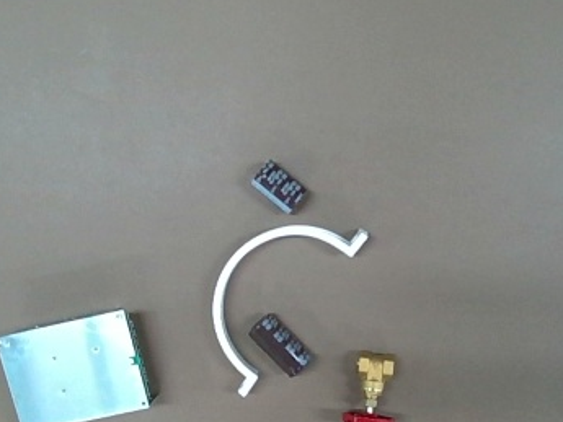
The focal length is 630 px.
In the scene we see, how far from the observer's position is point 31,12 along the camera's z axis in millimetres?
628

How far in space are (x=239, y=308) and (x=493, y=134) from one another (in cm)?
30.0

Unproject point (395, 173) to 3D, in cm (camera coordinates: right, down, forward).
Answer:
(11.1, -3.5, 62.0)

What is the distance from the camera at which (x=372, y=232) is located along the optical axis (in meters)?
0.62

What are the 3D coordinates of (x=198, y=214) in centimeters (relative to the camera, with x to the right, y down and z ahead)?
(-8.1, 0.4, 62.6)

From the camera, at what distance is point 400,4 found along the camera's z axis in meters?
0.62

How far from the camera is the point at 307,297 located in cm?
62.5

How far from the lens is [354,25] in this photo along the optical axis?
620mm

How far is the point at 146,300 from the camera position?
630mm

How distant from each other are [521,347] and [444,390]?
0.09 m

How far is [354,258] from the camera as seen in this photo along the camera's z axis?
62.3 centimetres

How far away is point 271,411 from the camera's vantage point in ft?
2.06

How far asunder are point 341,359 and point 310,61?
0.29 m

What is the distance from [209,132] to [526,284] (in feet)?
1.13

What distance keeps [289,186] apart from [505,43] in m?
0.24

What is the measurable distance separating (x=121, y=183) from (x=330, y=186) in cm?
20.4

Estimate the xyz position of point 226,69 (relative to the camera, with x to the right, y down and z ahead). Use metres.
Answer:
(-0.053, -0.133, 0.624)

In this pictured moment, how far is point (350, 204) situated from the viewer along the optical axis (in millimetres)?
622
